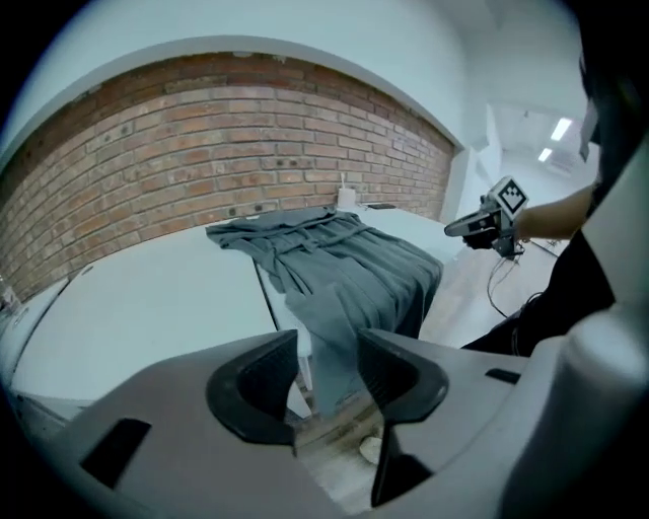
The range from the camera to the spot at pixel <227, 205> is 52.6 cm.
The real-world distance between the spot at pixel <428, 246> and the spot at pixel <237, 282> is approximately 48.5 cm.
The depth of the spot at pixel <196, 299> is 19.6 cm.
